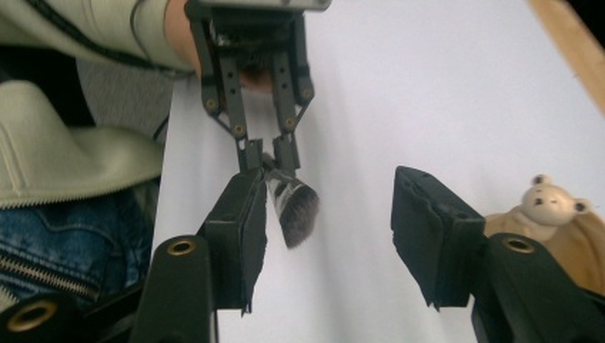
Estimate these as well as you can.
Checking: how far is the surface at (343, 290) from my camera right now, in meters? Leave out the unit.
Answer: 0.251
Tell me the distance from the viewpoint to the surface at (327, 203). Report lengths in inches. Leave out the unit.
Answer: 11.3
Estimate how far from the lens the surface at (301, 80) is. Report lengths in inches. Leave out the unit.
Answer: 7.9
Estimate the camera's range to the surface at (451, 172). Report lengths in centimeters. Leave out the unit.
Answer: 31.5
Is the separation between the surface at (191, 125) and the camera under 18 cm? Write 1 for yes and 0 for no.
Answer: 0
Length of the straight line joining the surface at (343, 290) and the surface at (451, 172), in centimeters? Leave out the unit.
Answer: 16.6
